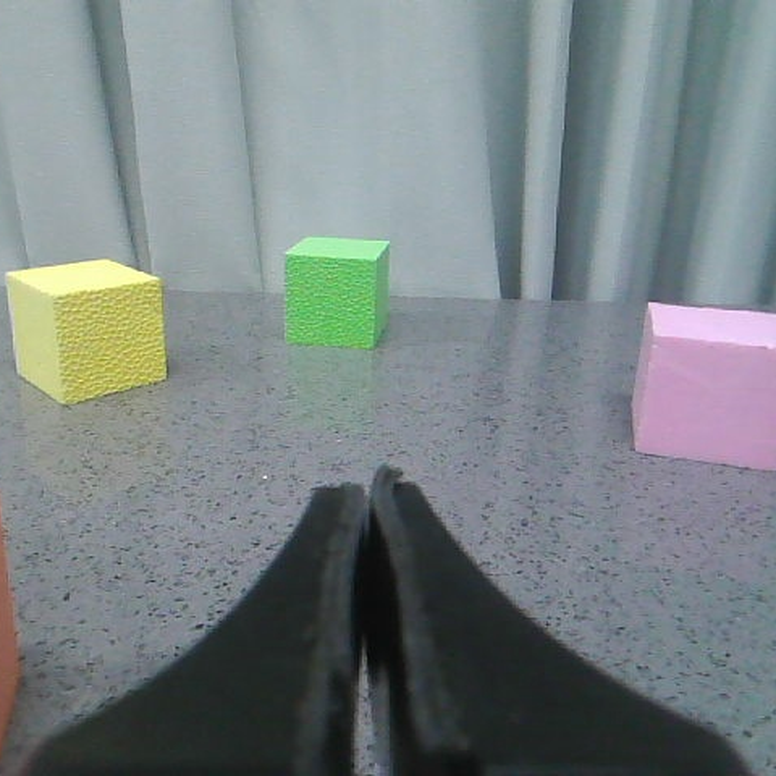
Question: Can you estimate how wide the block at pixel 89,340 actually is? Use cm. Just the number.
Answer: 8.4

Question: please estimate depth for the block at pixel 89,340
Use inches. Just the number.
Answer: 16.4

